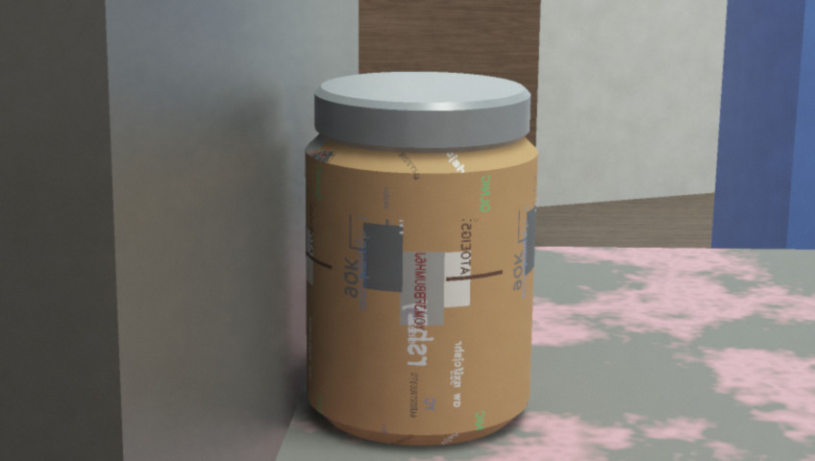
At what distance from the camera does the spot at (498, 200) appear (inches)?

17.0

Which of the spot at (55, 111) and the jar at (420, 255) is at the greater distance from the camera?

jar at (420, 255)

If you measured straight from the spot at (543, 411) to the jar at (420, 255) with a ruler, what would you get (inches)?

3.3

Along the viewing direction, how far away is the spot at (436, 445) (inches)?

17.7

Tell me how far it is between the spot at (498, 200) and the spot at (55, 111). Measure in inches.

8.1

